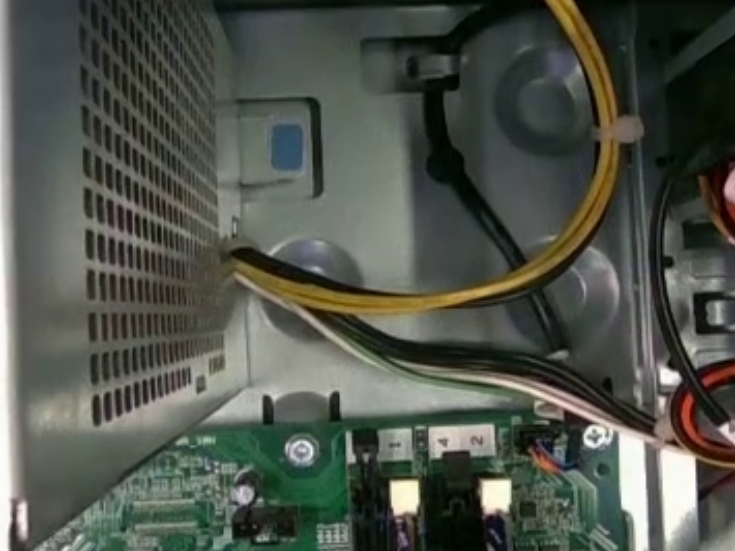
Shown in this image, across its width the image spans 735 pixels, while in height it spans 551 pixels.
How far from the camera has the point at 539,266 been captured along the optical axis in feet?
0.569

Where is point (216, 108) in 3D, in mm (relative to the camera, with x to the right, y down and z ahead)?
(-33, -36, 179)

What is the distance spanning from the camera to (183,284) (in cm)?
13.4

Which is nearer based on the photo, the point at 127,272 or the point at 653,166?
the point at 127,272

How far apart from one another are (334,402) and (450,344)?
3.4 centimetres

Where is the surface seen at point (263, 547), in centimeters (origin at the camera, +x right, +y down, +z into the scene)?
(-2.6, 6.7, 20.1)

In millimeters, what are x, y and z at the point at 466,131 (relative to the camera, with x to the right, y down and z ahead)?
(26, -38, 219)

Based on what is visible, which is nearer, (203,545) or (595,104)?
(595,104)

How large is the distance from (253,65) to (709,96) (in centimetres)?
11.3

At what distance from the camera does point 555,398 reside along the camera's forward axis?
0.648ft

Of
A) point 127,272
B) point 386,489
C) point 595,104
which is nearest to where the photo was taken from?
point 127,272

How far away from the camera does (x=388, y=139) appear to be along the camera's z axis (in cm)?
21.8

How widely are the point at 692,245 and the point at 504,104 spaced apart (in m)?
0.062

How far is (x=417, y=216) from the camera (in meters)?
0.217

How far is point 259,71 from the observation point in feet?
0.715

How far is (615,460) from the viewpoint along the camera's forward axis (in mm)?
205

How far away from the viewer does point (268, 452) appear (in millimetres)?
203

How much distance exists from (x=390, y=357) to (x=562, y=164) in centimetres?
7.1

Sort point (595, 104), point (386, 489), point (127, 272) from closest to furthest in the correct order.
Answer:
1. point (127, 272)
2. point (595, 104)
3. point (386, 489)

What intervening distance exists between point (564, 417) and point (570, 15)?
0.097 m

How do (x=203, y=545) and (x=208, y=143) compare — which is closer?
(x=208, y=143)

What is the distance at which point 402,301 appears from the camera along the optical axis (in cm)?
18.0

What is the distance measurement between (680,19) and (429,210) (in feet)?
0.272
